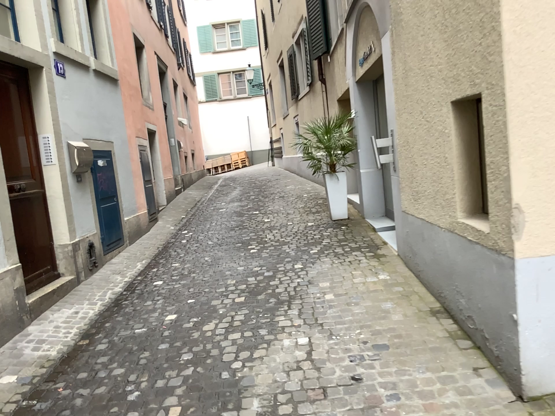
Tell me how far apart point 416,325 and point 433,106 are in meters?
1.50

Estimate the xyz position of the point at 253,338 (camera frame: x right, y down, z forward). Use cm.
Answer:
(-13, 92, 325)

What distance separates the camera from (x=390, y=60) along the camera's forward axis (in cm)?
410

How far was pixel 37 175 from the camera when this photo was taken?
14.6 ft

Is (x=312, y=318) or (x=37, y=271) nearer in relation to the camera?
(x=312, y=318)

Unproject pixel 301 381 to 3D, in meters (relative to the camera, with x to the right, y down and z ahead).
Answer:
(0.16, 0.99, 2.64)

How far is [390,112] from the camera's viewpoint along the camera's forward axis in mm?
4320

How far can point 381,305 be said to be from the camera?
3561 millimetres

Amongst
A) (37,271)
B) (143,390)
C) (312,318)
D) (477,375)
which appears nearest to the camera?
(477,375)

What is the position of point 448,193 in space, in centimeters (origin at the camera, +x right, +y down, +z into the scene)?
(115, -10, 301)

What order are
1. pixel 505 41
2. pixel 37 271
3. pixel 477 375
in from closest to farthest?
pixel 505 41 < pixel 477 375 < pixel 37 271

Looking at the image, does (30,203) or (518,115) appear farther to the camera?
(30,203)

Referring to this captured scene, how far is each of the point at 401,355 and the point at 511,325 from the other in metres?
0.72

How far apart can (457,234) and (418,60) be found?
1329 millimetres

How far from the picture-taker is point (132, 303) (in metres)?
4.23

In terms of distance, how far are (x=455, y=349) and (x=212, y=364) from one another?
4.98ft

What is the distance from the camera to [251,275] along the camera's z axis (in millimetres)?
4645

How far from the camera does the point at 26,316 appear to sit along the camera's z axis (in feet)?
12.4

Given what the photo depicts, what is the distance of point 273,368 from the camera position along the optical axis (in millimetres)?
2816

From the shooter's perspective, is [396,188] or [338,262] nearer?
[396,188]

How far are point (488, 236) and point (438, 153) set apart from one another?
850 millimetres

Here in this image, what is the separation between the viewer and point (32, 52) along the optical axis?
4.34m

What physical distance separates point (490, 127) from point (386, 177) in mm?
2490
